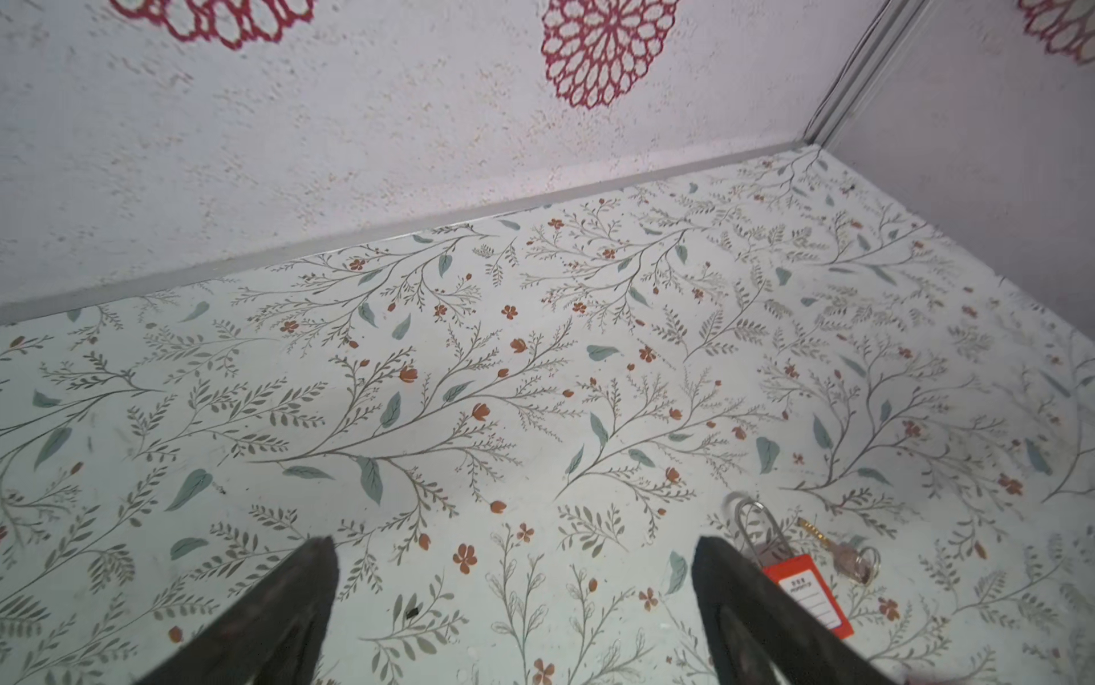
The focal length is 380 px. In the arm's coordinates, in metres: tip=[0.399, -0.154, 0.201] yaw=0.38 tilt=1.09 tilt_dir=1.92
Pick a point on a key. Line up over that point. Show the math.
Key: pixel (857, 564)
Going straight down, the gripper lands at: (494, 608)
Error right in the picture ~ 0.270 m
Error up in the picture ~ 0.024 m
Picture right, in the arm's axes = (cos(yaw), sin(yaw)) = (cos(0.38), sin(0.38)) = (0.929, 0.371)
Picture up, in the arm's axes = (-sin(yaw), cos(yaw)) = (-0.371, 0.929)
Move = error right * picture right + error up * picture up = 0.270 * (0.929, 0.371) + 0.024 * (-0.371, 0.929) = (0.242, 0.122) m
New position = tip + move = (0.399, -0.154) + (0.242, 0.122) = (0.641, -0.032) m
Length of the move = sqrt(0.242**2 + 0.122**2) = 0.271 m
Already lined up (within 0.02 m)? 0.271 >= 0.02, so no
